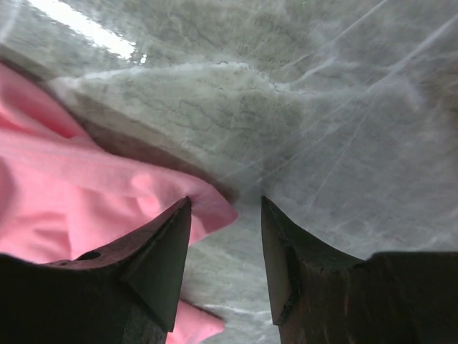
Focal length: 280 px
**Question:** Which way is the pink cloth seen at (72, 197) from the fingertips, left or right, and how far?
[A] 8 cm to the left [B] 8 cm to the right
**Answer:** [A]

